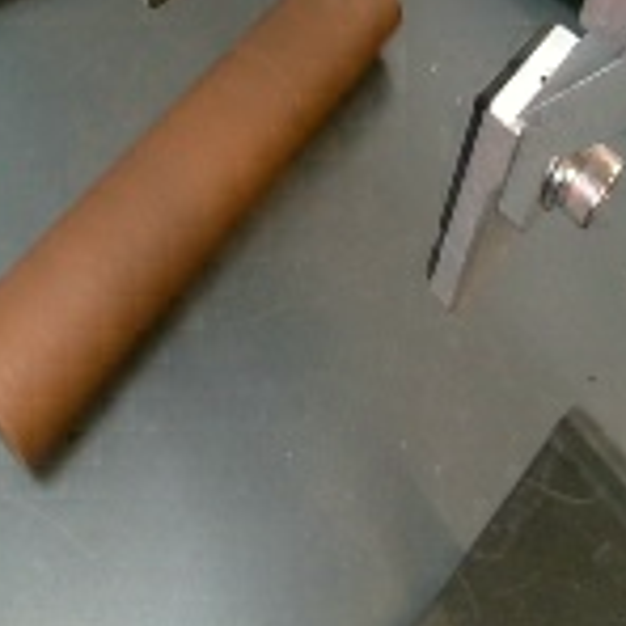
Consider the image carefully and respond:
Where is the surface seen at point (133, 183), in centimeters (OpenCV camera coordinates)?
(-4.5, -2.4, 16.3)

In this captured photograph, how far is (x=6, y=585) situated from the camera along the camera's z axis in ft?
0.469

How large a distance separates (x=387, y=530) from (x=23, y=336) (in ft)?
0.287

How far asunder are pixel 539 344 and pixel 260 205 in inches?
3.16

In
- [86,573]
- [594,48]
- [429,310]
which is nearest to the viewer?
[594,48]

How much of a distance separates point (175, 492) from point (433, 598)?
5.9cm

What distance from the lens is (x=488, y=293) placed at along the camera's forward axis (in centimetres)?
18.2

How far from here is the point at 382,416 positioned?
16.5 centimetres

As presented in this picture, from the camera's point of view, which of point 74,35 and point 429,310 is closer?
point 429,310

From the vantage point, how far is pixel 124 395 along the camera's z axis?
0.163m

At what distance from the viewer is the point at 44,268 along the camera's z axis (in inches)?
5.99

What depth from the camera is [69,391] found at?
14.8cm

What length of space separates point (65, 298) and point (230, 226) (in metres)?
0.047

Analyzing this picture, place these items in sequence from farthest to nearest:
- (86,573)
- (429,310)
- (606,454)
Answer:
1. (429,310)
2. (86,573)
3. (606,454)

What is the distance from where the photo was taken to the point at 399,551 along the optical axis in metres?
0.151

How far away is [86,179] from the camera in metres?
0.193

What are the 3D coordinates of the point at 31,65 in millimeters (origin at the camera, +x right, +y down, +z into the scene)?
(-96, -63, 214)

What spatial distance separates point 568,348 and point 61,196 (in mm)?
144

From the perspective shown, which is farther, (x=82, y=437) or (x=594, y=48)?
(x=82, y=437)

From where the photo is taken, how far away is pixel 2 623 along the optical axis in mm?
139

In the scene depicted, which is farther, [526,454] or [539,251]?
[539,251]

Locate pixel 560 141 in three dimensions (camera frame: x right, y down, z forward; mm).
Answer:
(39, -20, 106)

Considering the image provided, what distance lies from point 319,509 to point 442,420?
35 millimetres
